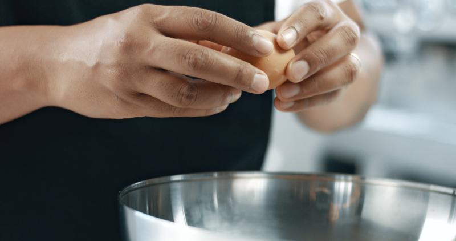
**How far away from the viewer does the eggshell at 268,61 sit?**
67.8 centimeters

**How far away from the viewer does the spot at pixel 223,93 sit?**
64.3 centimeters

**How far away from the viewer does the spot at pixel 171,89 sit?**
62.2 centimeters

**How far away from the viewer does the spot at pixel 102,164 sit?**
90.1 centimeters

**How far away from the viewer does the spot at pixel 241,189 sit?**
70.0 centimeters

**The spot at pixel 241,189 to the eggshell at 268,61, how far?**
10.6 centimeters

